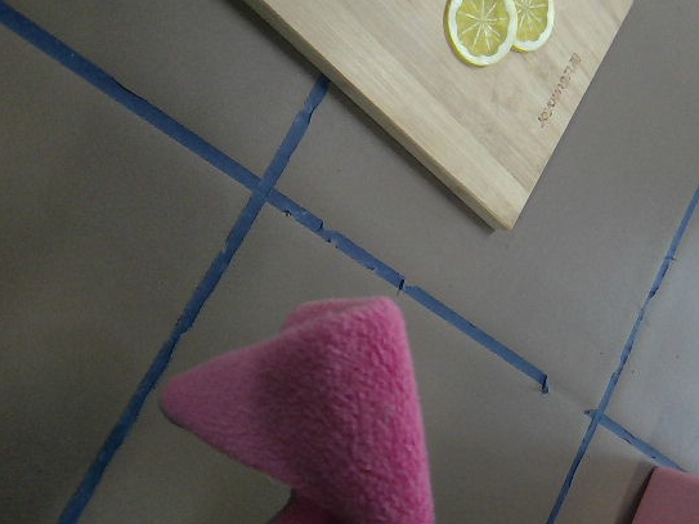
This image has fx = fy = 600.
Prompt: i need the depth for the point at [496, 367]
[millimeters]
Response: About 492 millimeters

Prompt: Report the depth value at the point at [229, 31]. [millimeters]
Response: About 362 millimeters

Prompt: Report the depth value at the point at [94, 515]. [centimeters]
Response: About 35.0 centimeters

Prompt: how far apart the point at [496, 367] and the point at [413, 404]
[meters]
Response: About 0.364 meters

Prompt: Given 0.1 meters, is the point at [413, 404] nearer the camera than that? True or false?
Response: False

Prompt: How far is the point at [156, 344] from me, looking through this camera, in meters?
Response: About 0.358 meters

